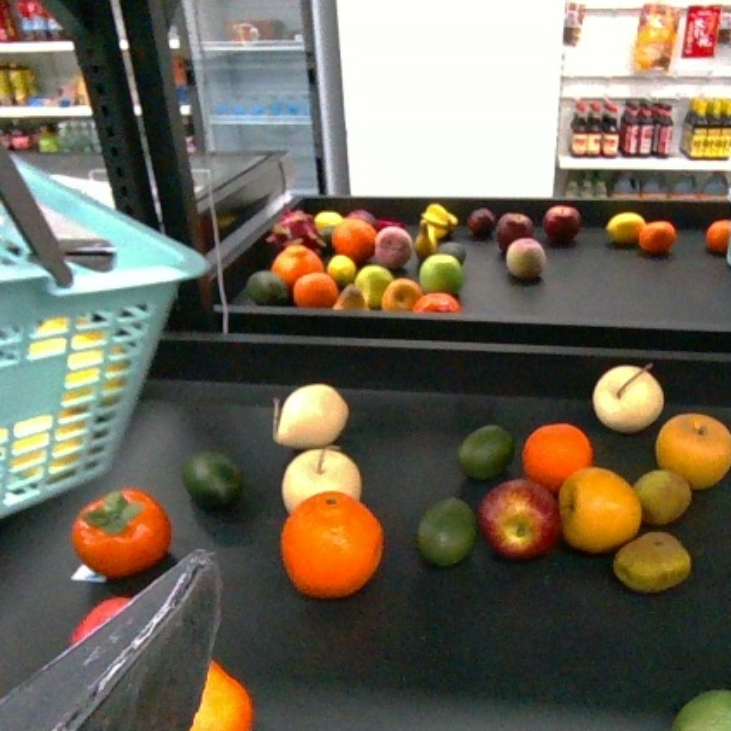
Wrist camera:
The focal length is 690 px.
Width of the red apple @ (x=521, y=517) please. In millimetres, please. roughly 78 millimeters
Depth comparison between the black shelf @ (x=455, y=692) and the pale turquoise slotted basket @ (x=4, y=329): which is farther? the black shelf
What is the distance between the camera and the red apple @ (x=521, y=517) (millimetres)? roughly 663 millimeters
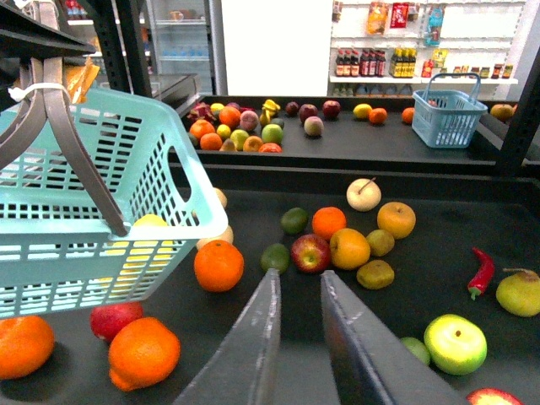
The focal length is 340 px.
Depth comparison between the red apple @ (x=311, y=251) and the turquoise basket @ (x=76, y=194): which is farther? the red apple
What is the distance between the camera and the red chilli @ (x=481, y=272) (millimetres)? roughly 657 millimeters
